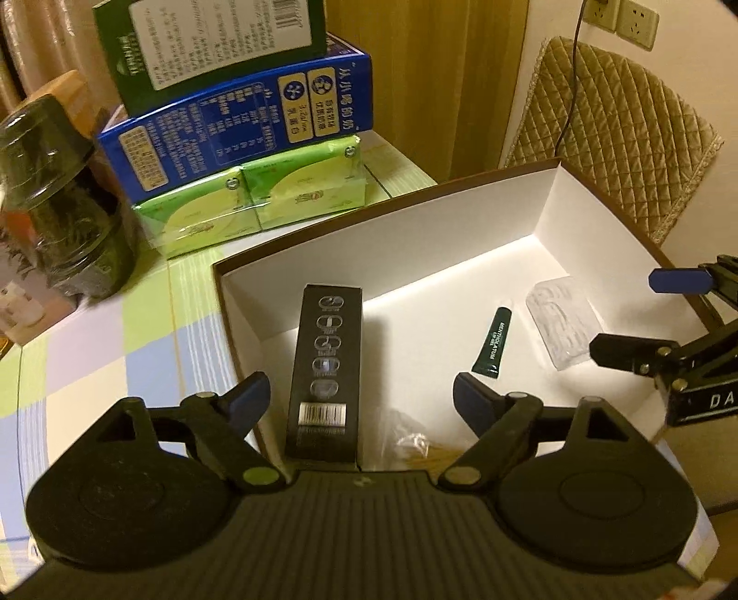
Prompt: distance from camera to the black product box @ (325, 364)?
Response: It's about 215 millimeters away.

Prompt: What's the distance from my viewpoint to the green carton @ (216, 41)?
Response: 217 millimeters from the camera.

Prompt: Tell me the distance from the camera to the open white box @ (415, 240).
Response: It's about 290 millimeters away.

Prompt: depth of the green lip gel tube @ (492, 344)
Response: That's 293 millimeters.

Prompt: distance the green carton @ (216, 41) and the quilted chair @ (613, 129)
Response: ~658 millimeters

Prompt: Let me check the distance from the blue milk carton @ (240, 120) to the point at (123, 143).
Response: About 119 millimeters, straight-line.

Prompt: Determine whether the quilted chair @ (613, 129) or the blue milk carton @ (240, 120) is closer to the camera.
Response: The blue milk carton is closest.

Prompt: depth from camera for the point at (516, 18)
Response: Roughly 514 millimeters.

